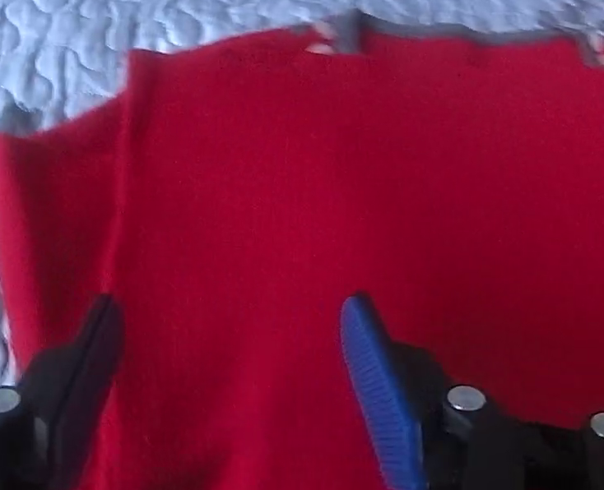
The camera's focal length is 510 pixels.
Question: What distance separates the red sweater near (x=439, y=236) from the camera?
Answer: It's 211 mm away.

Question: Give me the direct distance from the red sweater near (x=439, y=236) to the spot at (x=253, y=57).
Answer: Just about 121 mm.

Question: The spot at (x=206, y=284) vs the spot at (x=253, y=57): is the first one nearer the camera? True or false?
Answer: true

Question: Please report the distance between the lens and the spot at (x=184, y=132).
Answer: Looks like 212 mm.

